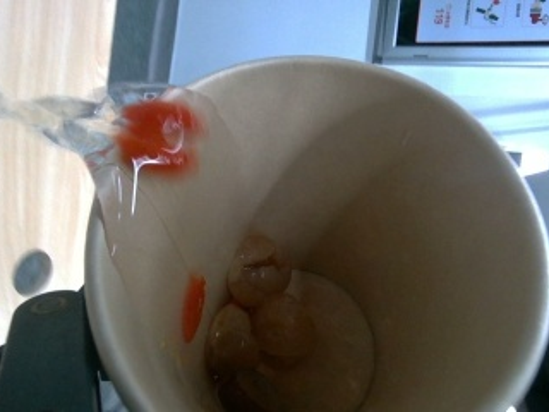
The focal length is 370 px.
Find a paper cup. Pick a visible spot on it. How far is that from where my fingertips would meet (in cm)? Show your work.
Where the fingertips would meet: at (286, 227), depth ≈ 11.2 cm
Paper cup: at (352, 167), depth ≈ 10.6 cm
Ahead = object depth - fingertip depth = 10.6 - 11.2 = -0.6 cm
Right of the fingertips ≈ 1.9 cm
Down from the fingertips ≈ -1.7 cm
Straight-line distance = √(ahead² + right² + down²) = √((-0.6)² + 1.9² + (-1.7)²) = 2.6 cm
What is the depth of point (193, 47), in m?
1.544
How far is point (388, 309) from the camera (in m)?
0.117
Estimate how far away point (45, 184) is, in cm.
40.3
